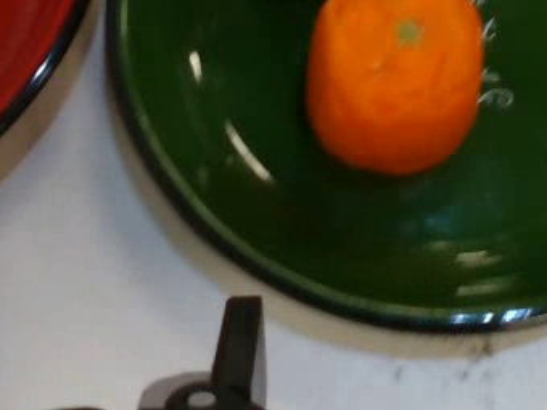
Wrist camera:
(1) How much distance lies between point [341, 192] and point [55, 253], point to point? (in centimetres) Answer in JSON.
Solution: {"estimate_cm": 10.2}
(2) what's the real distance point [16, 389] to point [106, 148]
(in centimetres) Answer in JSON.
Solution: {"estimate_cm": 8.8}
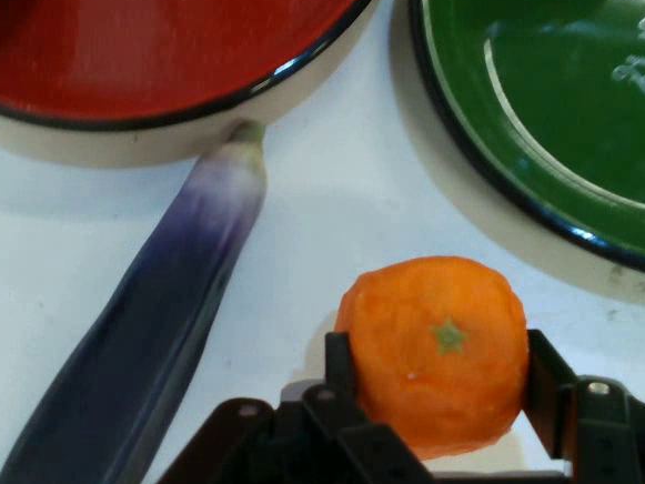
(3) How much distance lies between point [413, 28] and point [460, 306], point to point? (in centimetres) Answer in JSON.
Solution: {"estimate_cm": 13.9}
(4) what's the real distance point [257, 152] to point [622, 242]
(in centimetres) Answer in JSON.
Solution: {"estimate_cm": 14.5}
